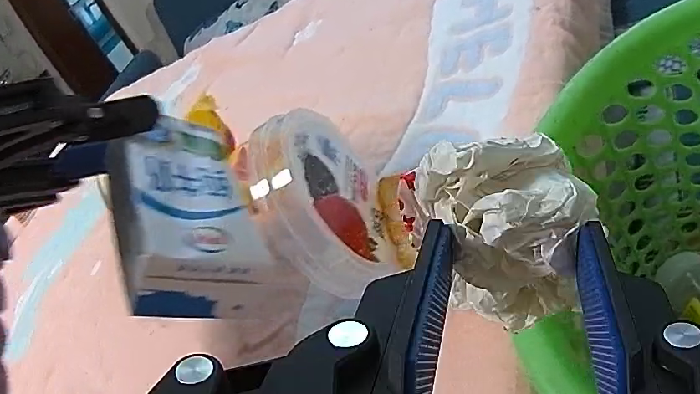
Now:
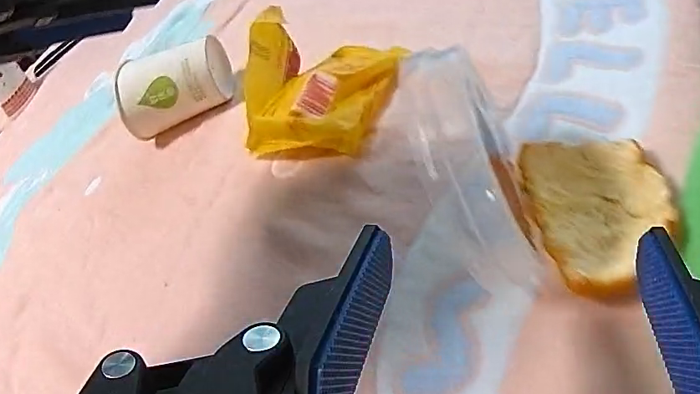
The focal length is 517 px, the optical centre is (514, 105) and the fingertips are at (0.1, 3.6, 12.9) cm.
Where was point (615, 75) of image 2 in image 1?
[478, 104]
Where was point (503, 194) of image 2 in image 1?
[338, 237]
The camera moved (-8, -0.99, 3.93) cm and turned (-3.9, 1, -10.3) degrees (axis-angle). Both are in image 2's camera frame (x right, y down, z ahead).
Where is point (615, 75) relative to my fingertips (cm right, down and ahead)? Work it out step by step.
Same point in image 1: (478, 104)
Lens distortion: small
Corrected for the turn = (478, 104) rotated by (3.9, -1, 10.3) degrees = (473, 62)
Disparity in x = 473 - 615 = -142 px
Pixels from centre = 473 - 514 = -41 px
Depth = (focal length * move right - pixels from centre * move ahead) / disparity = (517 * (-8) - (-41) * 3.93) / (-142) = (-4136 - (-161.13)) / (-142) = -3974.87 / (-142) = 28.0 cm
Right of the camera = (x - centre x) * depth / focal length = (615 - 514) * 28.0 / 517 = 5.5 cm
Down from the camera = (y - centre y) * depth / focal length = (75 - 105) * 28.0 / 517 = -1.6 cm
Offset = (right, down, depth) - fingertips = (5.5, -1.6, 28.0) - (0.1, 3.6, 12.9) = (5.4, -5.2, 15.1) cm
Is that point where the fingertips would close? no
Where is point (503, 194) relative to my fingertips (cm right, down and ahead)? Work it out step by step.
Same point in image 1: (338, 237)
Lens distortion: too large to triangulate
Depth by eye ≈ 15.4 cm
Right of the camera = (x - centre x) * depth / focal length = (503 - 514) * 15.4 / 517 = -0.3 cm
Down from the camera = (y - centre y) * depth / focal length = (194 - 105) * 15.4 / 517 = 2.7 cm
Offset = (right, down, depth) - fingertips = (-0.3, 2.7, 15.4) - (0.1, 3.6, 12.9) = (-0.4, -0.9, 2.5) cm
Is that point where the fingertips would close? no
